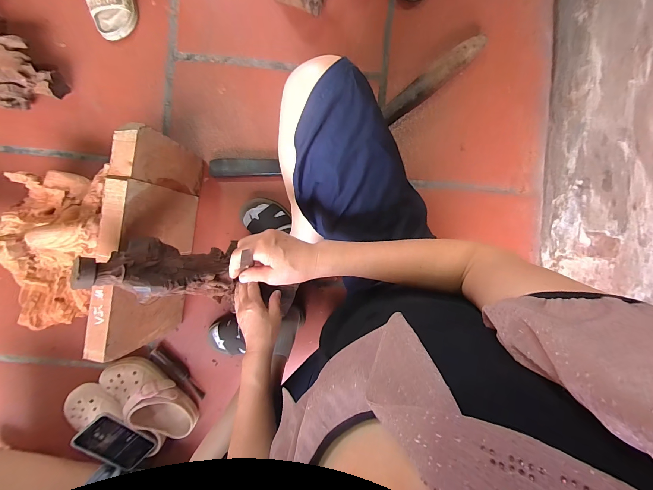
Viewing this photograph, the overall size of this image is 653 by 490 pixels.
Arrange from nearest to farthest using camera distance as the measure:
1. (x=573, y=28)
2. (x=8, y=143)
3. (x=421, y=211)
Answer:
(x=421, y=211)
(x=573, y=28)
(x=8, y=143)

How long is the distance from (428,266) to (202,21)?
0.78 m

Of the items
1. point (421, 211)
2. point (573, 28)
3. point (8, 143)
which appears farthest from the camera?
point (8, 143)

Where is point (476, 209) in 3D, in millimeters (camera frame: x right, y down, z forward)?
(383, -91, 728)

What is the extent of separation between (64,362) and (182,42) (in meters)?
0.86

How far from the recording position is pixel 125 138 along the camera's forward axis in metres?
0.49

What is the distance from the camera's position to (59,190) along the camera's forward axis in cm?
60.9

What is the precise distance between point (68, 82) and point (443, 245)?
91.1 centimetres

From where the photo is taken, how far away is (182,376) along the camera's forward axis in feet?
2.33

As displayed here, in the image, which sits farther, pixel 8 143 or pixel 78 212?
pixel 8 143

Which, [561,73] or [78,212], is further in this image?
[561,73]

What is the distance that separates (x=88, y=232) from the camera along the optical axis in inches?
19.16

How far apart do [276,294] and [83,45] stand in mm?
760

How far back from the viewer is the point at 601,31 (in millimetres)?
605

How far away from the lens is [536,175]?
28.23 inches

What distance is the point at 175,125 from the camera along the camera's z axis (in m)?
0.69

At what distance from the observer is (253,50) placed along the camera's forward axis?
0.70m

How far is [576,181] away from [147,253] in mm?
893

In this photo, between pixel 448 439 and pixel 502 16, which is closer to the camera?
pixel 448 439

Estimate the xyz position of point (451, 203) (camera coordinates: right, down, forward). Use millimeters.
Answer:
(319, -107, 726)

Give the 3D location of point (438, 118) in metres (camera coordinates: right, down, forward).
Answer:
(0.275, -0.311, 0.704)

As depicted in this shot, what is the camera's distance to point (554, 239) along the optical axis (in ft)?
2.25

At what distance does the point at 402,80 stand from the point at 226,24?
44.7cm
